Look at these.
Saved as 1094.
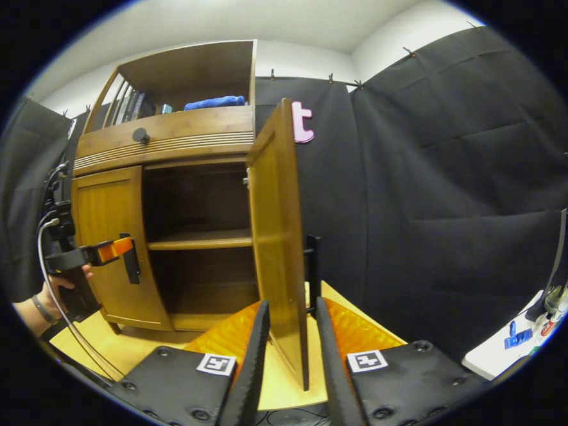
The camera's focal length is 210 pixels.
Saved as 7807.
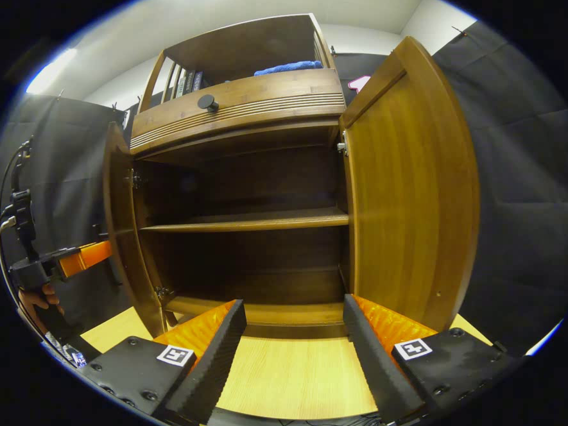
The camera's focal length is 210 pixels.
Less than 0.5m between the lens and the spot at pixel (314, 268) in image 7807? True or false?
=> false
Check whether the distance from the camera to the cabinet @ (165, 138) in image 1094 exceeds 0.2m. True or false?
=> true
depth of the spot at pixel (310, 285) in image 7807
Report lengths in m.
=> 0.641
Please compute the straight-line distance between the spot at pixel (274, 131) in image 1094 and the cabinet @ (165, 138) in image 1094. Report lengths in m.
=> 0.370
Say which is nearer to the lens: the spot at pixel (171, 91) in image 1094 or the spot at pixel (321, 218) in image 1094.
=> spot at pixel (171, 91) in image 1094
